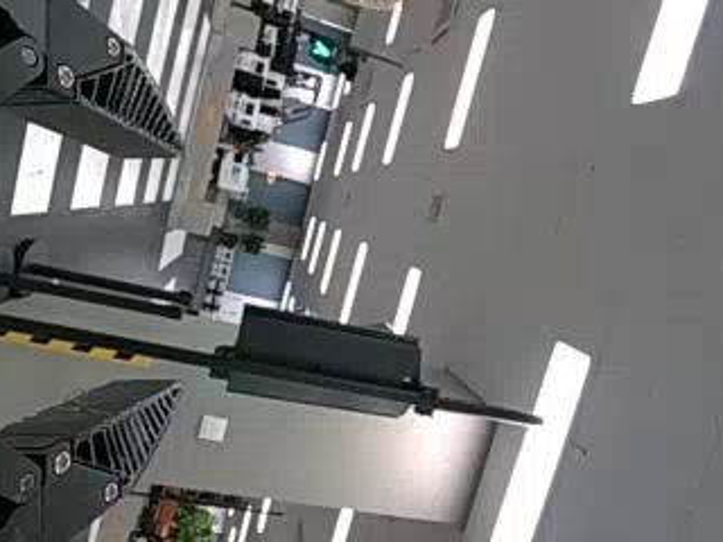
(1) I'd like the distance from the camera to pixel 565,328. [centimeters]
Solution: 238.8 centimeters
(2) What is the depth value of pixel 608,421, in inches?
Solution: 78.2 inches
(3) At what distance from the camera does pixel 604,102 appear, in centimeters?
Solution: 251.5 centimeters
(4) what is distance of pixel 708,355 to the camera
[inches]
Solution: 65.2 inches
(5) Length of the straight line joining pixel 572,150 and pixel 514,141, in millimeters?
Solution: 717 millimeters
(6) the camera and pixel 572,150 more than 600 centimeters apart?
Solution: no
